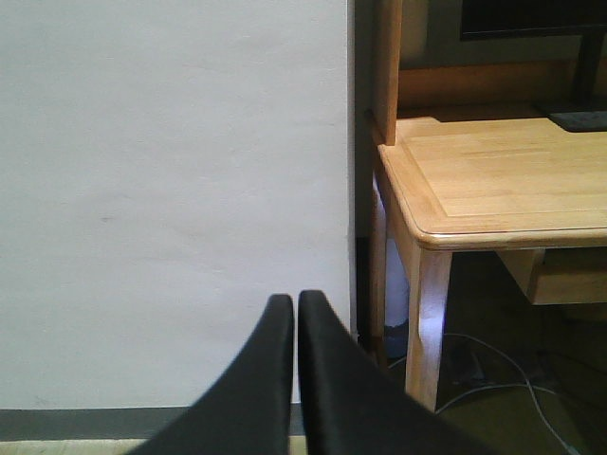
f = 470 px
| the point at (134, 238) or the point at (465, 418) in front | point at (134, 238) |
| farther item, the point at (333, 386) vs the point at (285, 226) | point at (285, 226) |
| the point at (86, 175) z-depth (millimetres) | 830 |
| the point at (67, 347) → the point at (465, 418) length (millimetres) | 888 |
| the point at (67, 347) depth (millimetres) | 1030 |
